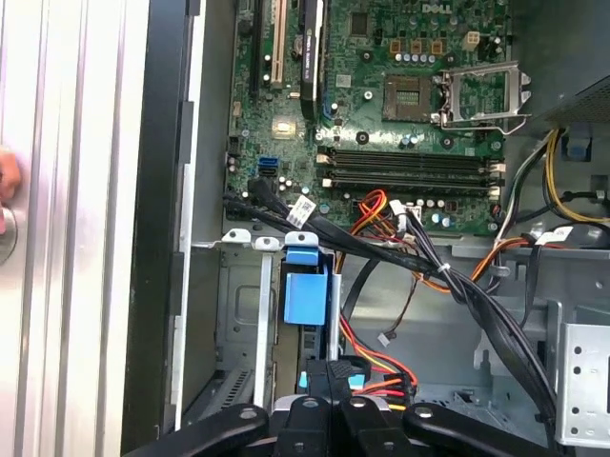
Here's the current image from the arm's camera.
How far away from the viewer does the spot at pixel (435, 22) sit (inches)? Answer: Approx. 13.0 in.
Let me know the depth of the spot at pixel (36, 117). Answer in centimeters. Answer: Approx. 36.6 cm.
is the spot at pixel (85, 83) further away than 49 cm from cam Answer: No.
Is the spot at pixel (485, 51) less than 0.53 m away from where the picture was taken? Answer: Yes.
